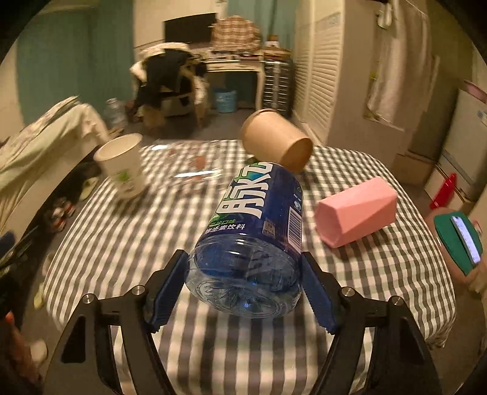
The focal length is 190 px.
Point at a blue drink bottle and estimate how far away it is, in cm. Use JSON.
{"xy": [253, 231], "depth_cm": 9.6}
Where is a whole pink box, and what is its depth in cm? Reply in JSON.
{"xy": [356, 213], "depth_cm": 16.3}
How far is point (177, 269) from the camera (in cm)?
8.8
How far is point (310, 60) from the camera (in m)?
1.24
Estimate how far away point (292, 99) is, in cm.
193.3
